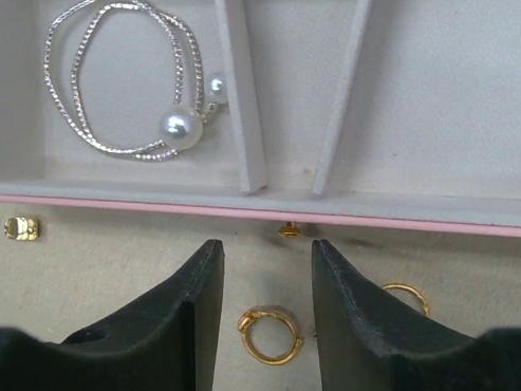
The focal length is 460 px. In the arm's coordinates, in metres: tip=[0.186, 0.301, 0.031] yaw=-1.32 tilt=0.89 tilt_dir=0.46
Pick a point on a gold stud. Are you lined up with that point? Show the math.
Gold stud: pixel (21, 226)
Where the gripper would land if lowered vertically: (282, 242)
Gap right in the image ≈ -0.112 m
Gap up in the image ≈ 0.004 m
Image right, in the arm's axes = (cos(yaw), sin(yaw)) = (cos(-1.32), sin(-1.32)) = (0.248, -0.969)
Image up, in the arm's axes = (-sin(yaw), cos(yaw)) = (0.969, 0.248)
Move = gap right * image right + gap up * image up = -0.112 * (0.248, -0.969) + 0.004 * (0.969, 0.248) = (-0.024, 0.110) m
New position = tip + move = (0.186, 0.301) + (-0.024, 0.110) = (0.162, 0.411) m
Distance to move = sqrt((-0.024)^2 + 0.110^2) = 0.113 m
Lined up (within 0.02 m)? 0.113 >= 0.02, so no
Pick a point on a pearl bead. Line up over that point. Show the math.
Pearl bead: pixel (180, 122)
Where the gripper would land if lowered vertically: (282, 242)
Gap right in the image ≈ -0.031 m
Gap up in the image ≈ 0.043 m
Image right, in the arm's axes = (cos(yaw), sin(yaw)) = (cos(-1.32), sin(-1.32)) = (0.248, -0.969)
Image up, in the arm's axes = (-sin(yaw), cos(yaw)) = (0.969, 0.248)
Move = gap right * image right + gap up * image up = -0.031 * (0.248, -0.969) + 0.043 * (0.969, 0.248) = (0.034, 0.041) m
New position = tip + move = (0.186, 0.301) + (0.034, 0.041) = (0.220, 0.342) m
Distance to move = sqrt(0.034^2 + 0.041^2) = 0.053 m
Lined up before moving (within 0.02 m)? 0.053 >= 0.02, so no
